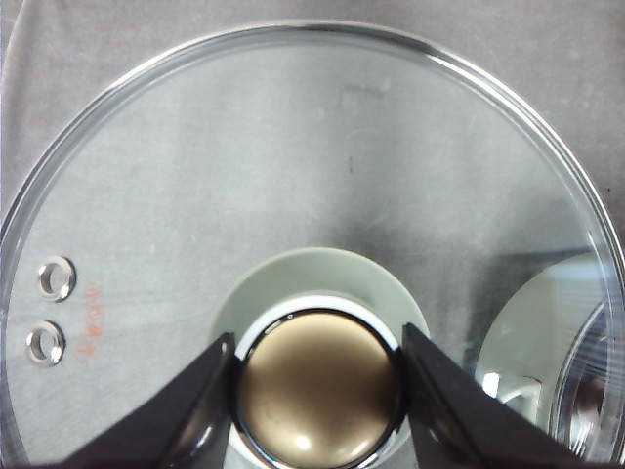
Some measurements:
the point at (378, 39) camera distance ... 16.7cm
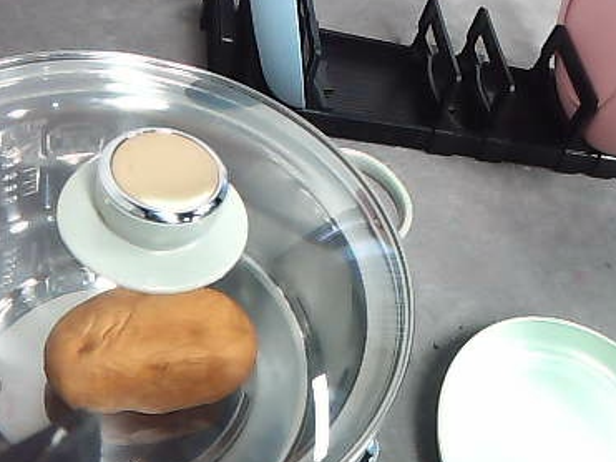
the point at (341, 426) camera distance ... 31.4cm
